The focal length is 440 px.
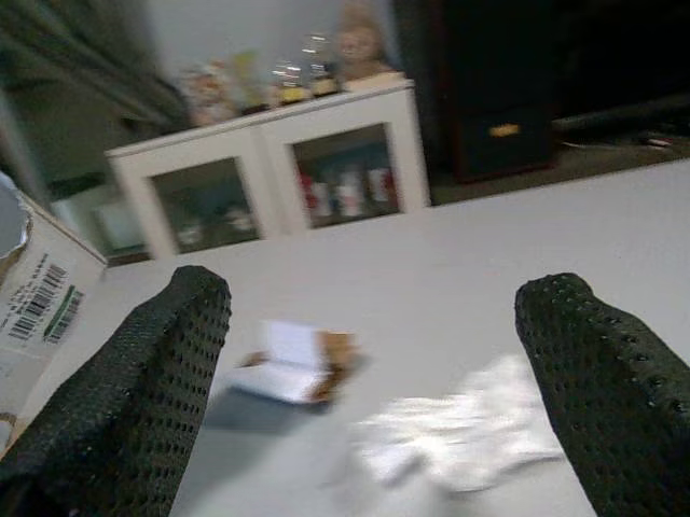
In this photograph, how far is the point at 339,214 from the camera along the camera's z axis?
1.110 metres

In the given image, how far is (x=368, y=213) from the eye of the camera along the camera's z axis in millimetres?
1096

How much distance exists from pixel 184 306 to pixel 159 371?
0.014 m

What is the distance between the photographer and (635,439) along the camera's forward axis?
2.48 inches

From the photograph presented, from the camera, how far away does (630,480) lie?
65mm

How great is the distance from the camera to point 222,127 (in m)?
1.006

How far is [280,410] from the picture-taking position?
295 millimetres

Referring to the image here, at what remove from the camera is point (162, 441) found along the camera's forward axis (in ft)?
0.220

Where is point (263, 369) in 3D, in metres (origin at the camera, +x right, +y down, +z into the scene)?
(-0.059, 0.084, 0.313)

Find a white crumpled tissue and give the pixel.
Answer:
[458,436]

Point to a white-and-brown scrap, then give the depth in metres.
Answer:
(293, 365), 0.315 metres

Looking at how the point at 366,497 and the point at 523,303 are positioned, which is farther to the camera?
the point at 366,497

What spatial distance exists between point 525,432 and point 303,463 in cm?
12.4

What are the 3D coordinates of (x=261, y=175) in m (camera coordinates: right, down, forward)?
(-0.200, -0.187, 1.041)

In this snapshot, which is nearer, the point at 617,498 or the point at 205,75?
the point at 617,498

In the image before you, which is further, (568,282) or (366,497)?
(366,497)

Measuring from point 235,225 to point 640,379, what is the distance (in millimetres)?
1147

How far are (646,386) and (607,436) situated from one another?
14mm

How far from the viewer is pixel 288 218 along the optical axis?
1.075 m
